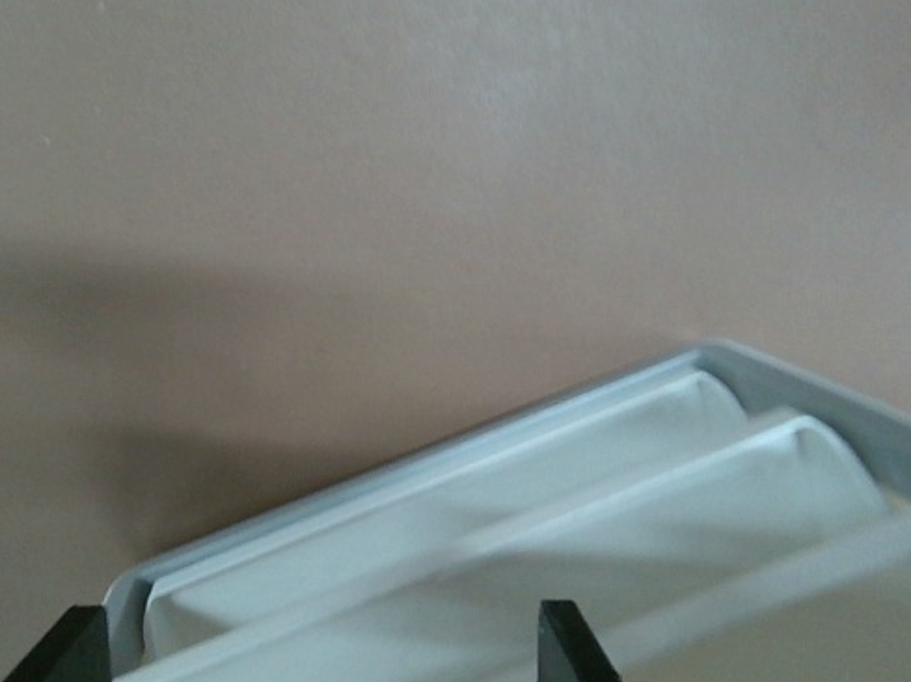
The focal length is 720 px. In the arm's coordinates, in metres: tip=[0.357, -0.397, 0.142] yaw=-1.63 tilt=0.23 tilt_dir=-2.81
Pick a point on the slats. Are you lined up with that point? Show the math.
Slats: pixel (515, 599)
Going straight down, the gripper lands at: (313, 388)
Offset right in the picture ≈ 0.062 m
Offset up in the picture ≈ -0.040 m
Picture right, in the arm's axes = (cos(yaw), sin(yaw)) = (cos(-1.63), sin(-1.63)) = (-0.059, -0.998)
Picture up, in the arm's axes = (-sin(yaw), cos(yaw)) = (0.998, -0.059)
Move = offset right * picture right + offset up * picture up = 0.062 * (-0.059, -0.998) + (-0.040) * (0.998, -0.059) = (-0.044, -0.060) m
Target = tip + move = (0.357, -0.397) + (-0.044, -0.060) = (0.313, -0.457) m
Distance to move = sqrt((-0.044)^2 + (-0.060)^2) = 0.074 m
Lined up (within 0.02 m)? 0.074 >= 0.02, so no
